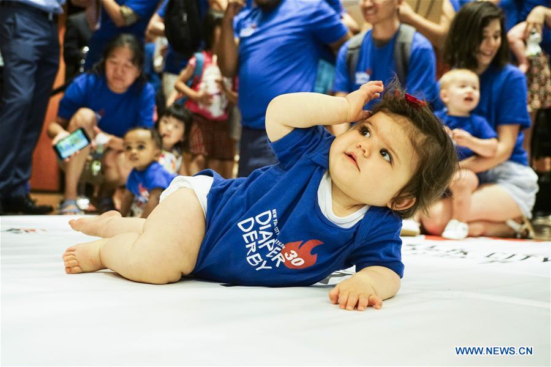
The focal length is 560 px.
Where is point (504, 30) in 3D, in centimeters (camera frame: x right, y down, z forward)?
(119, -79, 290)

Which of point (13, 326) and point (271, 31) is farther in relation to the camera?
point (271, 31)

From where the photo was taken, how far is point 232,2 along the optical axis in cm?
323

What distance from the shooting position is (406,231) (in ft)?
8.80

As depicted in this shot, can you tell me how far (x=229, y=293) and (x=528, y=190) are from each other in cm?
229

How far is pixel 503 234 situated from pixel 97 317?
2.52 meters

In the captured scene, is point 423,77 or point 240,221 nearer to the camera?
point 240,221

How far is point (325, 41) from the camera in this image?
329 cm

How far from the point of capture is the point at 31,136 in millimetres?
3543

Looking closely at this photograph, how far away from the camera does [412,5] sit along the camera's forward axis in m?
3.59

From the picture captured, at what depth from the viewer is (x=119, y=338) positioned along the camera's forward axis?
0.76m

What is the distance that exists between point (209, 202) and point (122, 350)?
544mm

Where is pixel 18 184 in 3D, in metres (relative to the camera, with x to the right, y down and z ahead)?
(-1.57, 0.01, 3.42)

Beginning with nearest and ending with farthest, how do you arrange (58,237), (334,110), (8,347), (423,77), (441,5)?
1. (8,347)
2. (334,110)
3. (58,237)
4. (423,77)
5. (441,5)

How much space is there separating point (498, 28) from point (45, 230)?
238cm

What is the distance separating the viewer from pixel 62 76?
224 inches

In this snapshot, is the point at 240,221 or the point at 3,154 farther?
the point at 3,154

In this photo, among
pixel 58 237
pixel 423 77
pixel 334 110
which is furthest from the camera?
pixel 423 77

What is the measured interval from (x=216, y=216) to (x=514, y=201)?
2.12 m

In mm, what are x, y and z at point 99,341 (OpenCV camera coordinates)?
(-235, 211, 748)

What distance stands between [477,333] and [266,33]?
260cm

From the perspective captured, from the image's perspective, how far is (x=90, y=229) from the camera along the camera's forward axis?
62.7 inches

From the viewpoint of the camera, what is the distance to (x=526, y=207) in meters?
2.89
